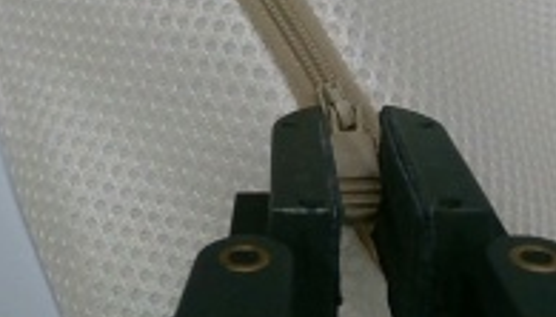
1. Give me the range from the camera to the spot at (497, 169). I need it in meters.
0.131 m.
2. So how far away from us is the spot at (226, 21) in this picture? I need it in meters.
0.116 m.
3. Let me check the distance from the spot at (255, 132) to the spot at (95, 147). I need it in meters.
0.036 m.
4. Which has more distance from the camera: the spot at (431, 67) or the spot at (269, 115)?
The spot at (431, 67).
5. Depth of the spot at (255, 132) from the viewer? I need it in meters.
0.108 m.
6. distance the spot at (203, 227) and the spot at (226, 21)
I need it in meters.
0.039 m.
